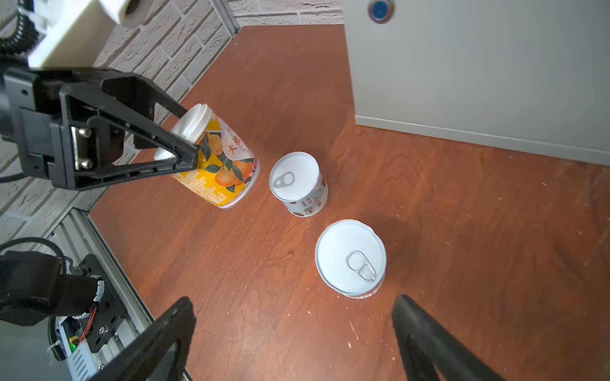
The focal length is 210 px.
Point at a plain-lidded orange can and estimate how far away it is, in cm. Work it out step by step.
Position in the image: (223, 176)
Edges: (184, 185), (235, 133)
Apparent span = √((235 − 184)² + (185 − 133)²) = 73 px
Actual span ≈ 6.2 cm
Distance = focal length × actual span / apparent span = 210 × 6.2 / 73 = 17.8 cm
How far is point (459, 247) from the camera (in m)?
0.252
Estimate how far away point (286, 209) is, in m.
0.356
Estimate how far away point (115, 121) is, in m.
0.138
